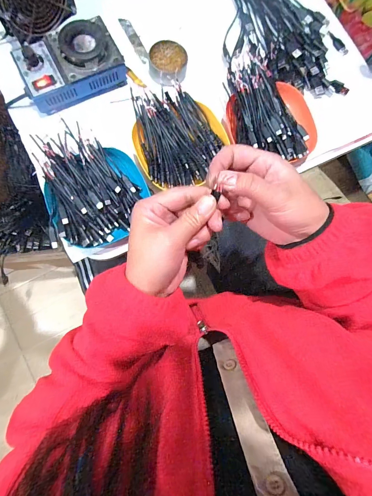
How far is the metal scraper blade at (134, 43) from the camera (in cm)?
47.7
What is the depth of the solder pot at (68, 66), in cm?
42.9
